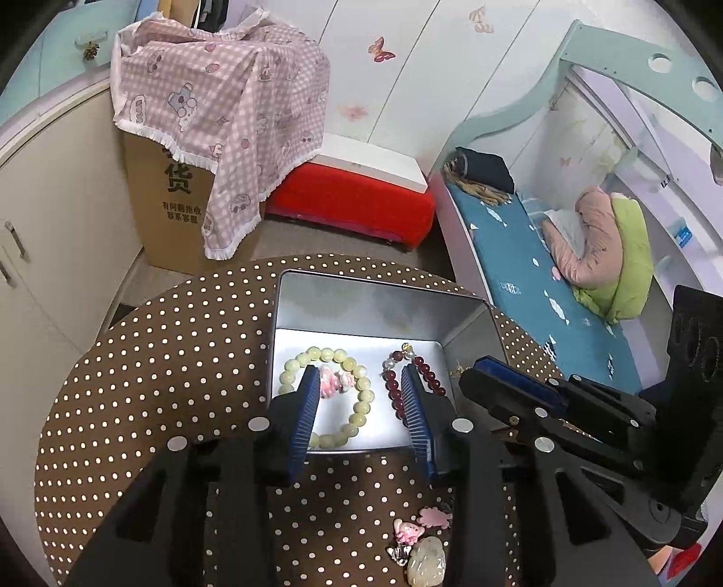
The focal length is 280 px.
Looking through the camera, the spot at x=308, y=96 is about 81.5 centimeters away.
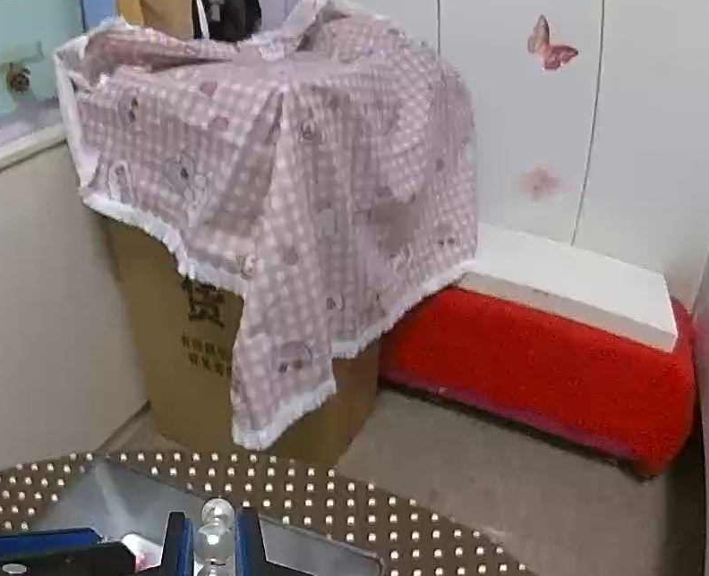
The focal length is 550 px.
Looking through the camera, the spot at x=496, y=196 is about 144.1 centimeters away.
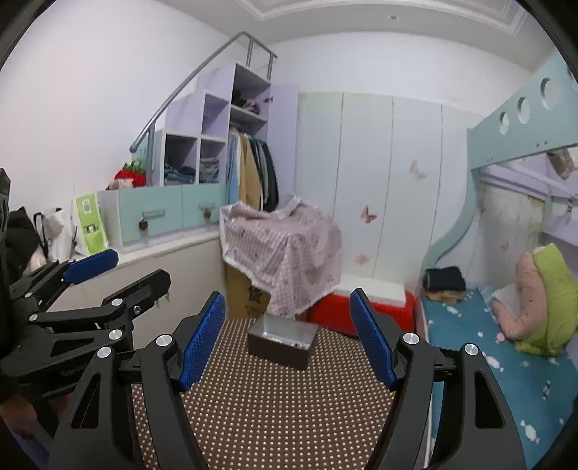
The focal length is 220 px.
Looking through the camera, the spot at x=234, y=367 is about 42.8 centimeters away.
